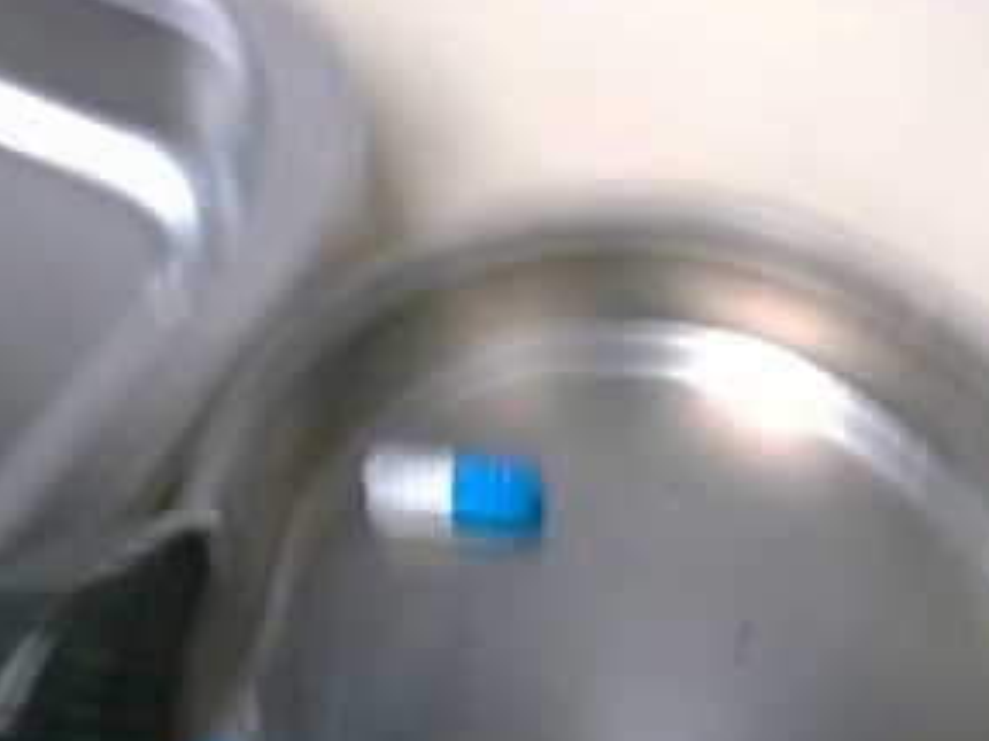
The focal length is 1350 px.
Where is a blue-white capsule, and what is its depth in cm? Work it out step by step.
Position in the image: (429, 491)
Edges: (366, 490), (541, 497)
Apparent span = sqrt((541 - 366)**2 + (497 - 490)**2) = 175 px
Actual span ~ 2.2 cm
Distance = focal length * actual span / apparent span = 1350 * 2.2 / 175 = 17.0 cm
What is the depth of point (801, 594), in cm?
16.3
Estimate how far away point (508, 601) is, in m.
0.164
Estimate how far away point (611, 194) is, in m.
0.198
